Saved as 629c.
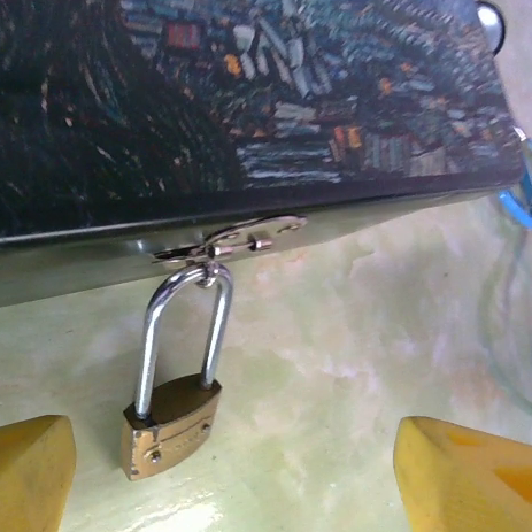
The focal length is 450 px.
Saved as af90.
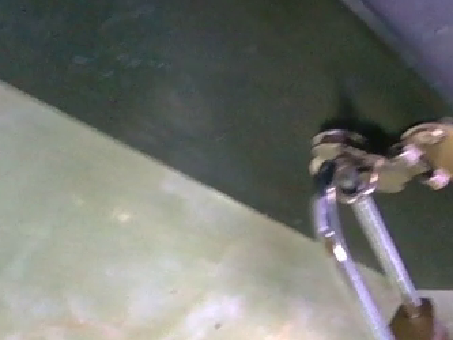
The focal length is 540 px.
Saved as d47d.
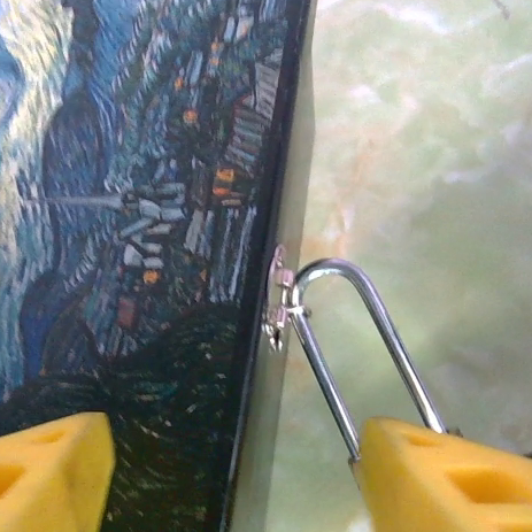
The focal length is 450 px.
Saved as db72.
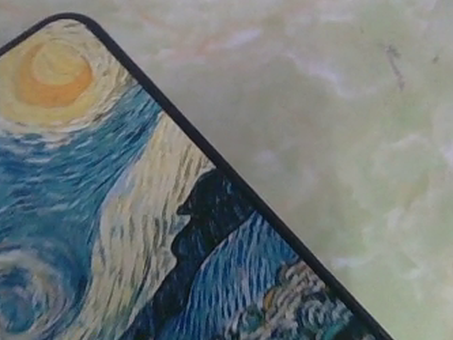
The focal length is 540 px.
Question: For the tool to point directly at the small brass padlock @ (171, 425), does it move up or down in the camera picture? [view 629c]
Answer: down

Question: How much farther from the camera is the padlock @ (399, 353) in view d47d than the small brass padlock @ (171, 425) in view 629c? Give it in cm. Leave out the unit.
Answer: 3.7

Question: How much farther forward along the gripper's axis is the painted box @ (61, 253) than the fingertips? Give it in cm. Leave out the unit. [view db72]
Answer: 5.9

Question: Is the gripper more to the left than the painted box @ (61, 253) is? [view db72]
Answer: no

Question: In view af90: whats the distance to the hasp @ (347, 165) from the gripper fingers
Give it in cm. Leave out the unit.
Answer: 3.3

